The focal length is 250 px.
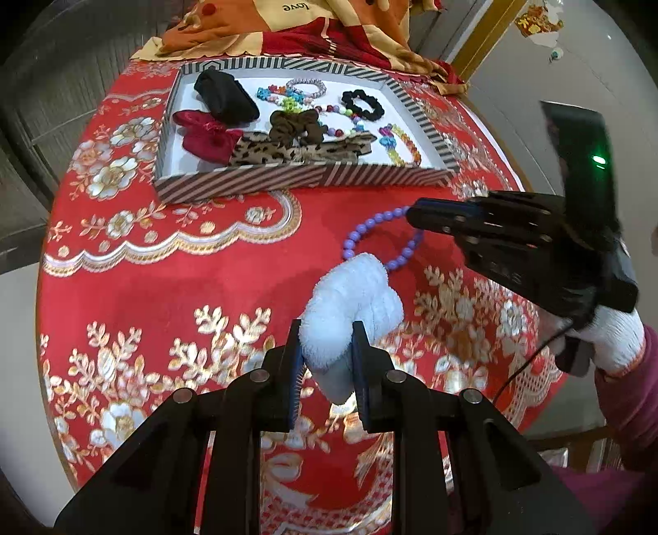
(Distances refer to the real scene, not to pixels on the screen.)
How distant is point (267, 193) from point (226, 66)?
0.23m

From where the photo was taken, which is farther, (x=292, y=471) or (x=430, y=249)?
(x=430, y=249)

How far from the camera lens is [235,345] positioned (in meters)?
0.17

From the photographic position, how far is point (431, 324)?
219 mm

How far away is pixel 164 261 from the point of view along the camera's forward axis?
0.567 ft

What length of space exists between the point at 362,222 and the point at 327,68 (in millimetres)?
271

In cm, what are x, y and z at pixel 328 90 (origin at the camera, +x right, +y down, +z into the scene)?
(0.4, -26.6, 31.1)

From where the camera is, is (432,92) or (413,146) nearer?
(413,146)

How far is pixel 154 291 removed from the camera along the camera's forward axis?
0.533 ft

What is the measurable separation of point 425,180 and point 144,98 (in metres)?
0.40

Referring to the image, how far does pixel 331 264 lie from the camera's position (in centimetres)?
21.2

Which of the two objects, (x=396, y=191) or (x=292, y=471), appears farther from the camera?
(x=396, y=191)

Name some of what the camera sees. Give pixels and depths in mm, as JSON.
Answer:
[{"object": "fluffy white scrunchie", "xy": [354, 307], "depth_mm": 122}, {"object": "brown scrunchie", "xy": [294, 124], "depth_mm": 226}, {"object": "striped tray", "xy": [296, 181], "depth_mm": 216}, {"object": "black pouch", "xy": [226, 97], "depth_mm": 200}, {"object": "red tablecloth", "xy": [185, 268], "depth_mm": 176}, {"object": "red satin bow", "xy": [206, 134], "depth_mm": 184}]

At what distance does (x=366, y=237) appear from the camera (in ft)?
0.76

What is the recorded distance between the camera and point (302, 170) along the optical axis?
7.94 inches

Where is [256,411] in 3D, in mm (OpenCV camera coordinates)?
(-21, 44, 67)

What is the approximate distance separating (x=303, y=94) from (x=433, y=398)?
35.1cm

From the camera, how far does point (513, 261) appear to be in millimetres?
108
